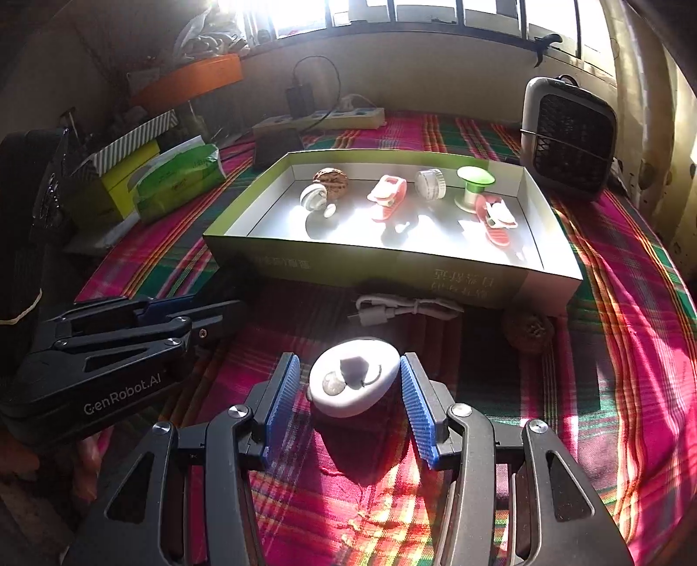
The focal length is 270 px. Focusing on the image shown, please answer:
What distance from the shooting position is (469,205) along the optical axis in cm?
20.5

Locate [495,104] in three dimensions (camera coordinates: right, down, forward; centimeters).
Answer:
(31.2, -39.3, 39.5)

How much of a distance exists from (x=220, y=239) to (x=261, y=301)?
5.1cm

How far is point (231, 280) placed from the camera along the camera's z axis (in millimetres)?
155

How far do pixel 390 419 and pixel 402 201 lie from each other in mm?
177

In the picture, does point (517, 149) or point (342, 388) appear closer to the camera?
point (342, 388)

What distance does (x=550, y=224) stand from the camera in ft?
0.473

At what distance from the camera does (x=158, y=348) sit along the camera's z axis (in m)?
0.075

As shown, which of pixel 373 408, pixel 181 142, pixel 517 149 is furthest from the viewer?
pixel 181 142

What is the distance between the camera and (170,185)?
27.5 centimetres

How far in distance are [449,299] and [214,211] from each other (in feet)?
0.846

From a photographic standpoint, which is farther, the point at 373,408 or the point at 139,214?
the point at 139,214

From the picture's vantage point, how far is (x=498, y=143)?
1.081 ft

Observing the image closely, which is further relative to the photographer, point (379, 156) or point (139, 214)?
point (139, 214)

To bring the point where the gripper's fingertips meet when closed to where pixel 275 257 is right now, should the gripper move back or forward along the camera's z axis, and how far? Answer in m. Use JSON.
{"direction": "forward", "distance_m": 0.030}

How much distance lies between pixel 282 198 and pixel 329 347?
0.567 ft

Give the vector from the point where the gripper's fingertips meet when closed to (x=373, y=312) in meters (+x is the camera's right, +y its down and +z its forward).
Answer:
(0.013, -0.026, 0.013)

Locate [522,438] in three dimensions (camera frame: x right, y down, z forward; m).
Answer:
(0.055, 0.046, 0.061)

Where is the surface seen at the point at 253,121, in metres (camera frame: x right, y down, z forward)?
(-0.237, -0.435, 0.554)

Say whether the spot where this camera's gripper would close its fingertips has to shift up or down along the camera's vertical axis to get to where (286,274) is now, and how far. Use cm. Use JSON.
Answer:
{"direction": "up", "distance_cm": 4.7}

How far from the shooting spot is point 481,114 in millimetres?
425

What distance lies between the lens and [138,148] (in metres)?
0.303

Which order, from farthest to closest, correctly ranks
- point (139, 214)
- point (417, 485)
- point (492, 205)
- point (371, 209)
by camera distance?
point (139, 214), point (371, 209), point (492, 205), point (417, 485)

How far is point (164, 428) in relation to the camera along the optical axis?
0.062m

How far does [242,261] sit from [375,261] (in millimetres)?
90

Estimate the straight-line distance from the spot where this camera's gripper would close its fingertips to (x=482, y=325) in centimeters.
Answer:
7.8

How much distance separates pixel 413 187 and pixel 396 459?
22.4 centimetres
